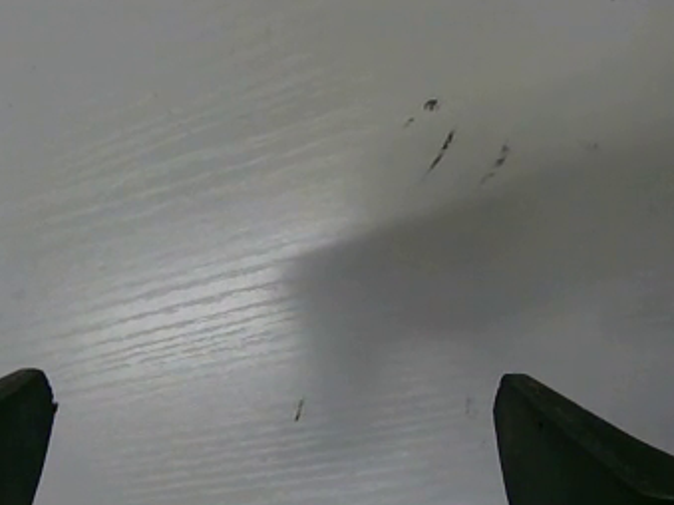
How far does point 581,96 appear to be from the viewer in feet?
0.63

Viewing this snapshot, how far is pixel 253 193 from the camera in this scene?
0.21 metres

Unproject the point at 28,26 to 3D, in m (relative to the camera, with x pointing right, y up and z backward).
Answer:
(-0.091, 0.066, -0.227)

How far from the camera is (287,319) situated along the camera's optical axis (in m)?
0.21

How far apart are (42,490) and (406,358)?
12.7cm

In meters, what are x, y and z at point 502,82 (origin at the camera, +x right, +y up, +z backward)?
(0.040, 0.041, -0.196)

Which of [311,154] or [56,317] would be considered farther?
[56,317]

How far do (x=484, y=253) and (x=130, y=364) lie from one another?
108 millimetres

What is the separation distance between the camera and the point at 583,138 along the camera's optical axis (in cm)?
19.2

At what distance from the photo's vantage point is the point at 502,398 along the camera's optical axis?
0.15 m

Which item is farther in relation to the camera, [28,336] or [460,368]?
[28,336]

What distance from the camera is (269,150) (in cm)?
21.2

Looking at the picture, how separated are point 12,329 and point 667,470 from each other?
201 millimetres

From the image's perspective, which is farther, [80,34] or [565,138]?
[80,34]

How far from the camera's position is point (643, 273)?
0.19m

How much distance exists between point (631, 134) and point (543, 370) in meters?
0.06

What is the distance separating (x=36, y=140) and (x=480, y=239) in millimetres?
133

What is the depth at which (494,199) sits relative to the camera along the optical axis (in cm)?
19.8

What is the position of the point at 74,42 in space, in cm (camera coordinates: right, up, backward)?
(-7.6, 6.0, -22.4)

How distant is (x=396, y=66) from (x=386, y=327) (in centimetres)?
6.7

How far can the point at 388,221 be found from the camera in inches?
8.09
